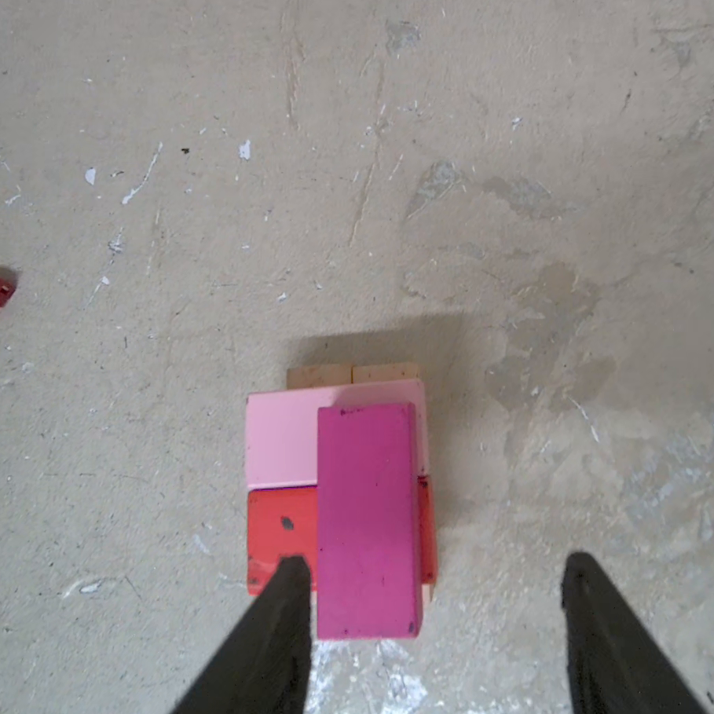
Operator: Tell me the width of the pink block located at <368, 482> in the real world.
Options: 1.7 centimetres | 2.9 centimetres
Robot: 2.9 centimetres
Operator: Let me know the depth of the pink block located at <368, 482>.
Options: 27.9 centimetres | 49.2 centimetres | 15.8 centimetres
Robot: 15.8 centimetres
